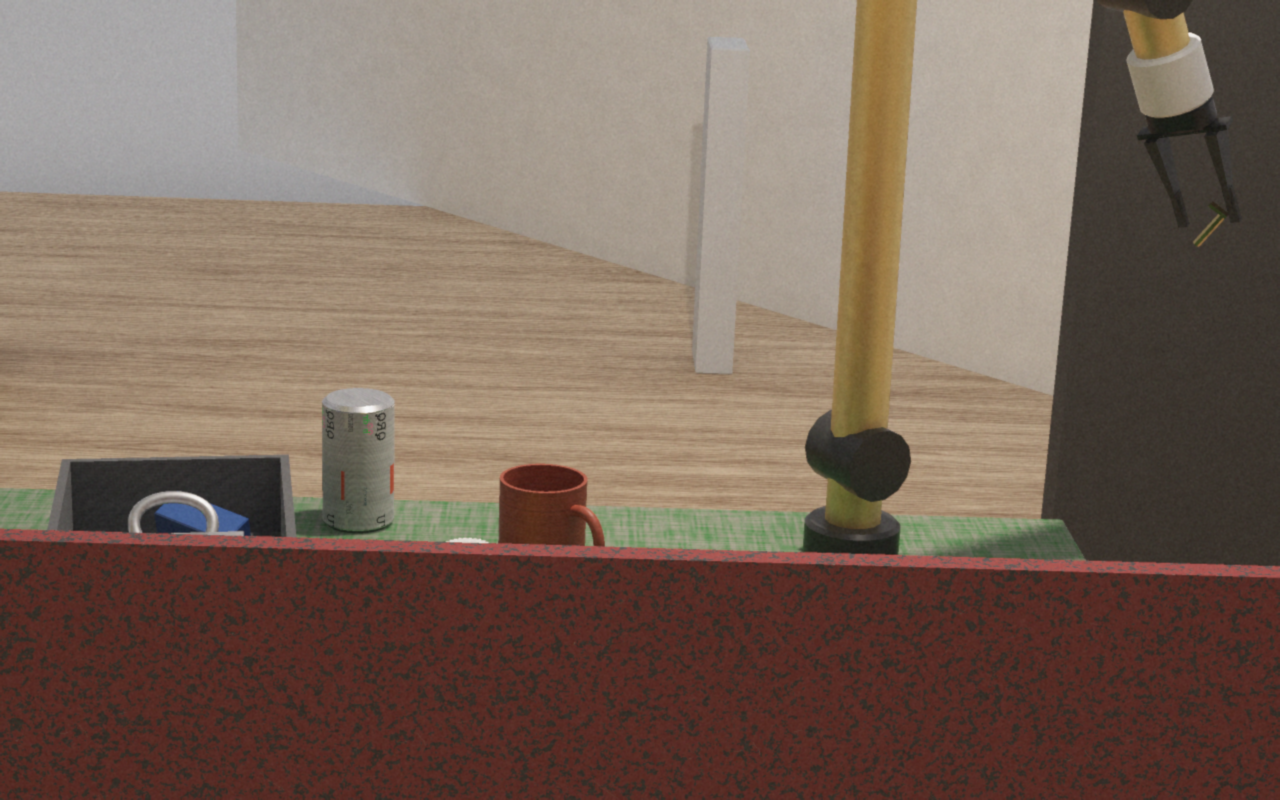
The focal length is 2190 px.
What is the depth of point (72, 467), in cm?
194.7
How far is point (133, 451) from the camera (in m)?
4.248
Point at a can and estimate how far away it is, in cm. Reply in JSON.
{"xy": [358, 460], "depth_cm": 198.7}
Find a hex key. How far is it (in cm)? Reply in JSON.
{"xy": [1213, 224], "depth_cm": 210.7}
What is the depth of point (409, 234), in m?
6.089
